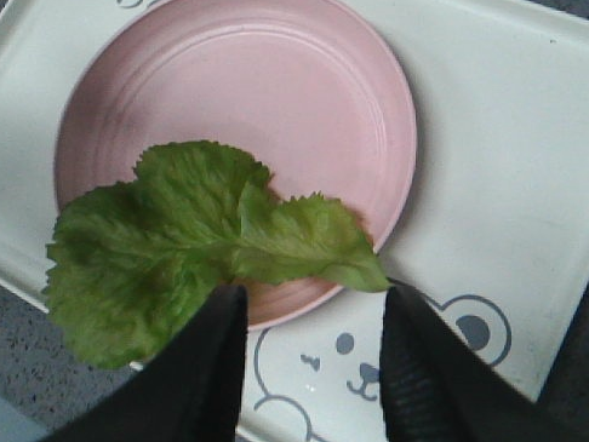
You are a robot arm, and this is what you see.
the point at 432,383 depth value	83 mm
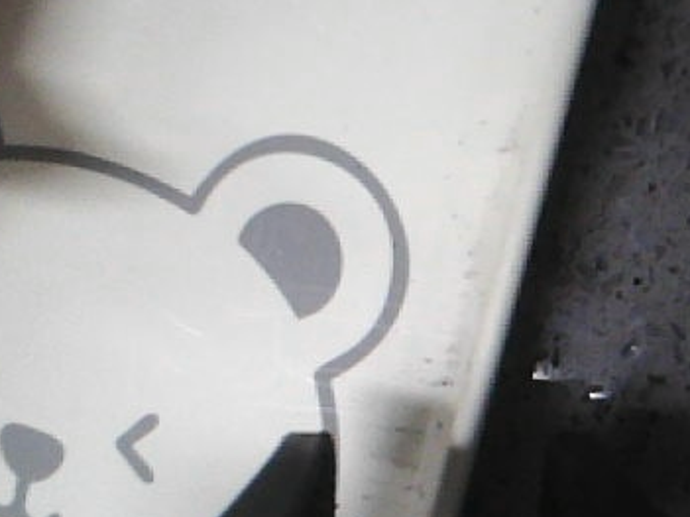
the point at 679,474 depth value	122 mm
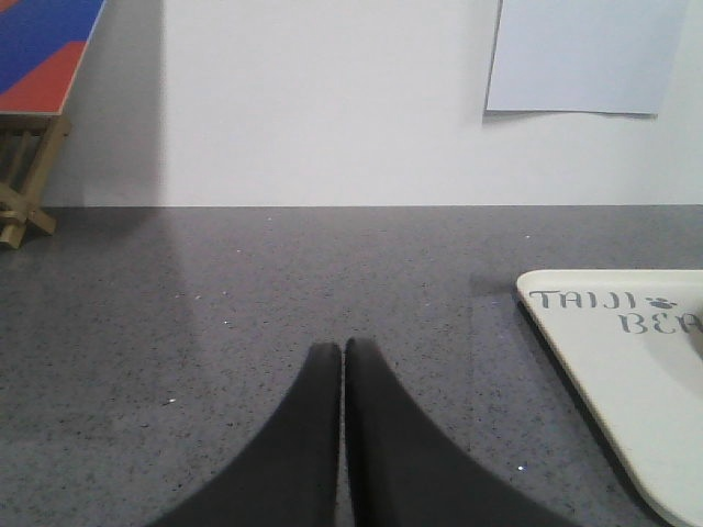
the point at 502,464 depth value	266 mm
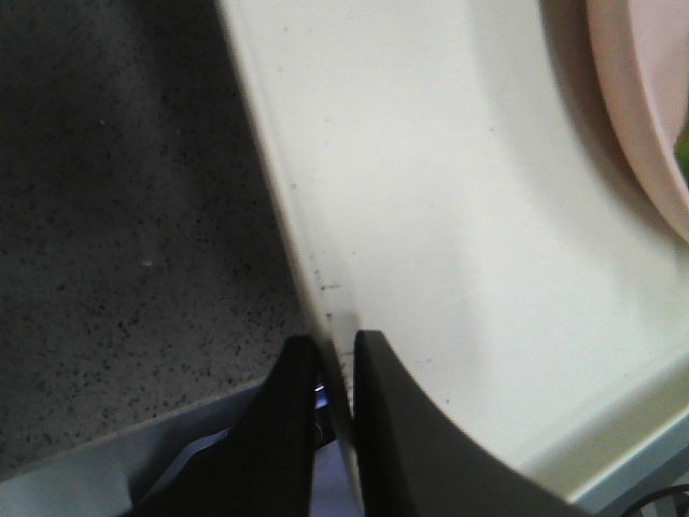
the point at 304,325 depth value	235 mm
